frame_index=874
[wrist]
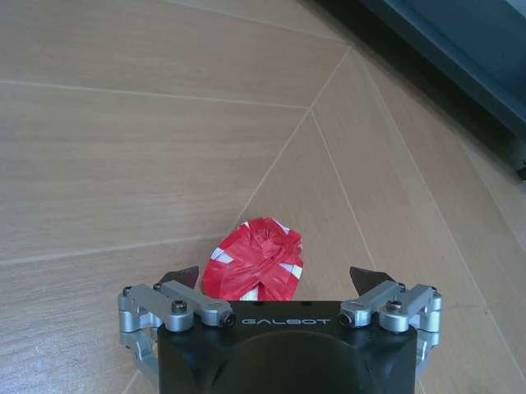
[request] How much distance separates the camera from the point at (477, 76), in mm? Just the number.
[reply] 437
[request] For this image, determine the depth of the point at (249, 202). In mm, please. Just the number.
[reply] 290
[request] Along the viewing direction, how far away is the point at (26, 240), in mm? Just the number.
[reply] 205
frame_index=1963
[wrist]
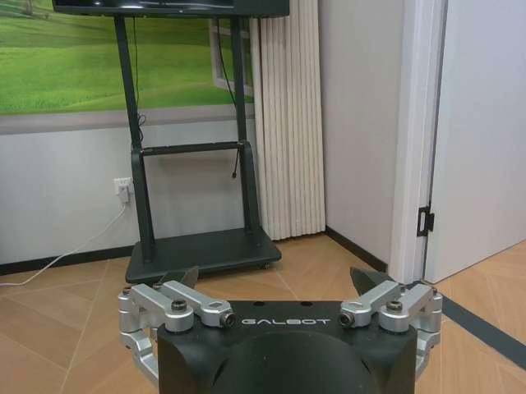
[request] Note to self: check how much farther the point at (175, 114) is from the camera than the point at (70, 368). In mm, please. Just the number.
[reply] 677
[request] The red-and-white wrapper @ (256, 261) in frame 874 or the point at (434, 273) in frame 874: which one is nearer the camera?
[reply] red-and-white wrapper @ (256, 261) in frame 874
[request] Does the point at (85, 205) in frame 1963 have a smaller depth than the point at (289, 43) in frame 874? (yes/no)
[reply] No.
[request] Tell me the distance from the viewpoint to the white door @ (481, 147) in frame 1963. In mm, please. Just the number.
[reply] 1333
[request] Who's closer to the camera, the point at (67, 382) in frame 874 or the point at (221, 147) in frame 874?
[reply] point at (67, 382) in frame 874
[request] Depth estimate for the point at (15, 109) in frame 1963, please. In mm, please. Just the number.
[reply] 1470
